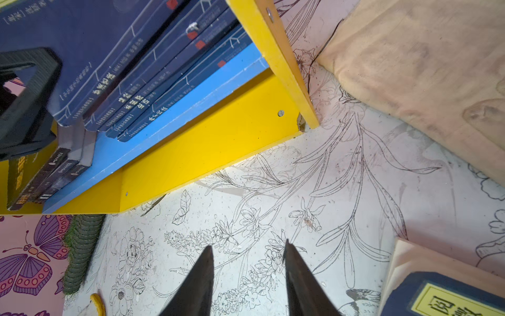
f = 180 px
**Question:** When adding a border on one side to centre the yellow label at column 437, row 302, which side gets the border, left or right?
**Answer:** right

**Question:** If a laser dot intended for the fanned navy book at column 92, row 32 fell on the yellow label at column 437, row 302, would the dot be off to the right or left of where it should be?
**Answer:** right

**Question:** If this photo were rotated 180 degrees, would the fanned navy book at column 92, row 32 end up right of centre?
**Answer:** yes

